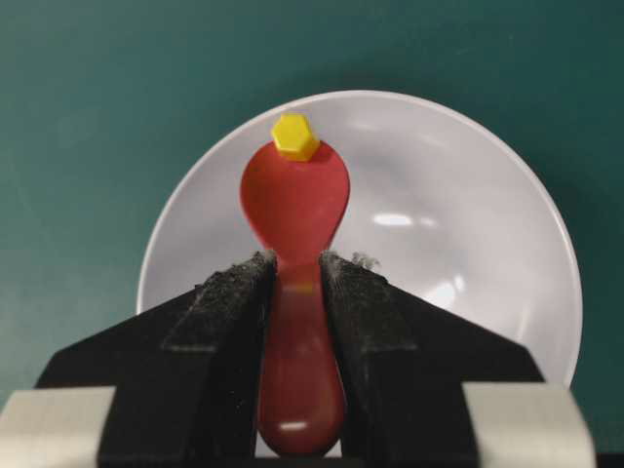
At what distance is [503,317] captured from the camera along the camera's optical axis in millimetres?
237

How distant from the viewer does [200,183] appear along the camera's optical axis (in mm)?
245

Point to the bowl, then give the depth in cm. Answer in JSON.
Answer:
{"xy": [458, 245], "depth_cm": 25.9}

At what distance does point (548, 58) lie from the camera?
0.290m

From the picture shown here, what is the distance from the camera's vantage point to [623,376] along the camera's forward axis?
25.6cm

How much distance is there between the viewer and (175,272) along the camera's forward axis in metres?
0.243

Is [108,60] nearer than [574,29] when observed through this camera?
No

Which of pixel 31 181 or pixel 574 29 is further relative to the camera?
pixel 31 181

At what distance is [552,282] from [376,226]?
8.2cm

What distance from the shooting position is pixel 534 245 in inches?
8.89

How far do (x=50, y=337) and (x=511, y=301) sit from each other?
0.724 feet

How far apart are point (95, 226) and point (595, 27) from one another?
258 mm

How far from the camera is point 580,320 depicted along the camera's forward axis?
200 millimetres

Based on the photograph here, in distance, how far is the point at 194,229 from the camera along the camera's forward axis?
248 millimetres

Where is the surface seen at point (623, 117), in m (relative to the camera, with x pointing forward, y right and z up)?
(0.278, 0.139, 0.056)

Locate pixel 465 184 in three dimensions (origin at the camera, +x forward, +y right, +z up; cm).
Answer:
(24.8, 6.1, 2.3)

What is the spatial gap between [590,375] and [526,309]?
0.191 ft
